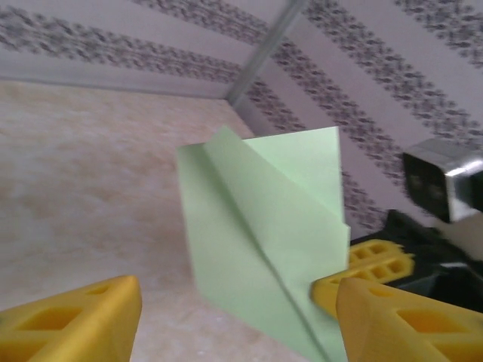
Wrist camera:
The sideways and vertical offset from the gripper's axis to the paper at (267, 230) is 1.7cm right and 2.8cm down.
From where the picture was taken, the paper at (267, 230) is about 17.2cm away.
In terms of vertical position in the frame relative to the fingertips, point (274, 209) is further up.
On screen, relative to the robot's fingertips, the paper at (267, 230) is higher.
